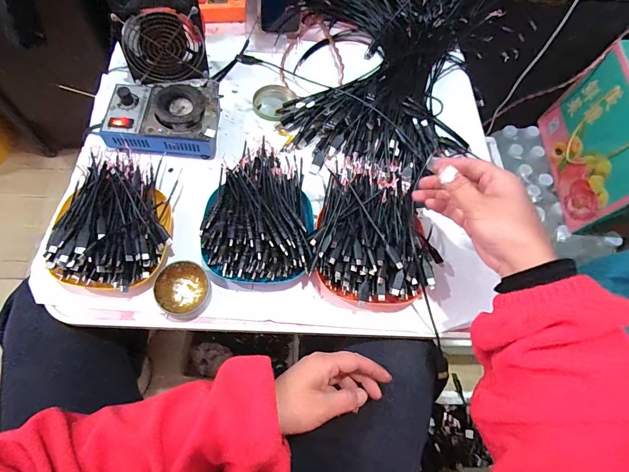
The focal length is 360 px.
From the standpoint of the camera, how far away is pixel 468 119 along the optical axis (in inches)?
23.92

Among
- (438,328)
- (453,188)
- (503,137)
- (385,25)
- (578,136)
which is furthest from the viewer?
(503,137)

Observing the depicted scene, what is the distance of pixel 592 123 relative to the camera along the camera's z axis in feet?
2.734

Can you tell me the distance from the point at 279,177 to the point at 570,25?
2.330 ft

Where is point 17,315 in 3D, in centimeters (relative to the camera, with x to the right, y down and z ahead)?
(-35.9, 9.6, 39.7)

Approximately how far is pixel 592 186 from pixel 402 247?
25.27 inches

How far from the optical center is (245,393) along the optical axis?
0.315 meters

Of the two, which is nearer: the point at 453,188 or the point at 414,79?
the point at 453,188

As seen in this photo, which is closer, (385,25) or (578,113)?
(385,25)

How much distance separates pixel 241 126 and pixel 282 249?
24.4 cm

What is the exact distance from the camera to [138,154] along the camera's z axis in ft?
1.455

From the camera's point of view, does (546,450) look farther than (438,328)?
No

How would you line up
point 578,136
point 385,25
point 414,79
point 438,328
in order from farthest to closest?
point 578,136
point 385,25
point 414,79
point 438,328

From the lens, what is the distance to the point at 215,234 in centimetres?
39.9

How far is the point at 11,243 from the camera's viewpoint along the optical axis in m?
0.953

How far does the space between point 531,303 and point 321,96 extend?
0.388m

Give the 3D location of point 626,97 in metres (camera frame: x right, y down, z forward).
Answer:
(0.589, -0.266, 0.762)

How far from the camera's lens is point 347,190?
0.449 metres

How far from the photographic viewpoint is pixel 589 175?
84.1 centimetres

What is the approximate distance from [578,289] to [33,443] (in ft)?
1.523

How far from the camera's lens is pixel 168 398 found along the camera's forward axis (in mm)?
329

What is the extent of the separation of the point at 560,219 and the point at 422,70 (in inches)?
21.30

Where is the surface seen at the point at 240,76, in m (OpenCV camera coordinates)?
(-0.124, -0.262, 0.581)
